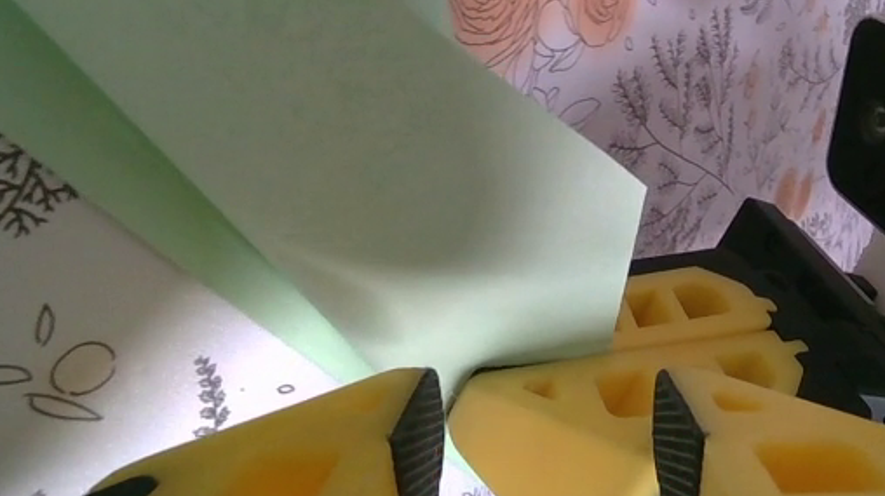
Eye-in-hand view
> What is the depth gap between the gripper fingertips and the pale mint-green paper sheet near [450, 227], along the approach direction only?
1.6 cm.
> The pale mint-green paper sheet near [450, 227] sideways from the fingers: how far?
1.5 cm to the left.
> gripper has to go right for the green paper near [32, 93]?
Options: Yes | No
No
